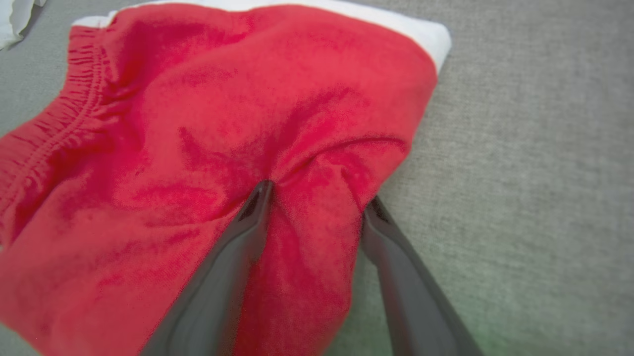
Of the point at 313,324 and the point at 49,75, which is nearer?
the point at 313,324

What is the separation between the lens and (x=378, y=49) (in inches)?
3.32

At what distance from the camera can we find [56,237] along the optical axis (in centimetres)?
10.1

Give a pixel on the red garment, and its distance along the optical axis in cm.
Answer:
(223, 124), 9.3 cm

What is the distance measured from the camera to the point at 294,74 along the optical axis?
0.286 ft

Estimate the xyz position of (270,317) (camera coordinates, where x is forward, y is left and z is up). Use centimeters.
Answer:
(8.5, 1.6, -5.1)

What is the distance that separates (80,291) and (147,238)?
0.116 feet

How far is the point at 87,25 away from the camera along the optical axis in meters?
0.103

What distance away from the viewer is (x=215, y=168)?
0.098 meters

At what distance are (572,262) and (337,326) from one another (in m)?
0.080

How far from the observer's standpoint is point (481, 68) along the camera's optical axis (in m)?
0.099

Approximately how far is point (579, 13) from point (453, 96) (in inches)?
2.74

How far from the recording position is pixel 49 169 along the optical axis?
107 millimetres

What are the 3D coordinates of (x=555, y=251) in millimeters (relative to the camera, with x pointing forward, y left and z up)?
(75, -79, -25)

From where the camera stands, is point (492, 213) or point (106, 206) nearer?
point (492, 213)

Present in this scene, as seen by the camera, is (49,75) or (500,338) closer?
(500,338)

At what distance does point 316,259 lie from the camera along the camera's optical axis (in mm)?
84
